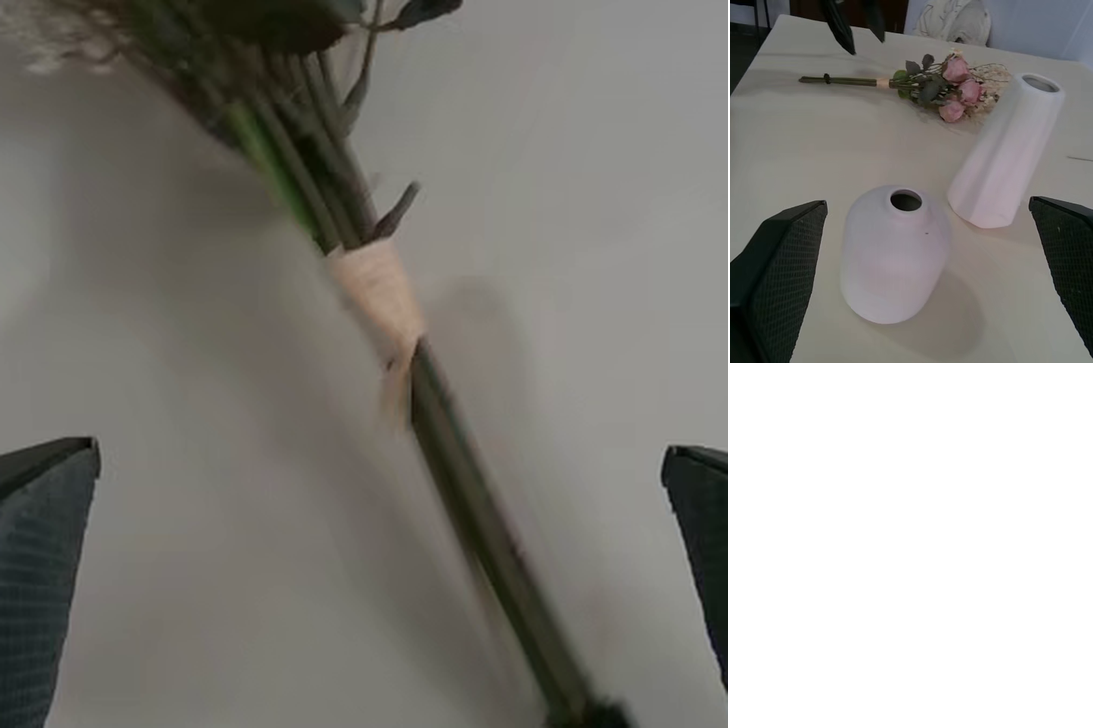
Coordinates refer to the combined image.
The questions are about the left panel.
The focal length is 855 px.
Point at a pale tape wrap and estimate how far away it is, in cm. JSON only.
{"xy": [382, 306], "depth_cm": 15.2}
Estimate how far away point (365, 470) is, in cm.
16.7
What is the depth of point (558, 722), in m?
0.148
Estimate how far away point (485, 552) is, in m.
0.152
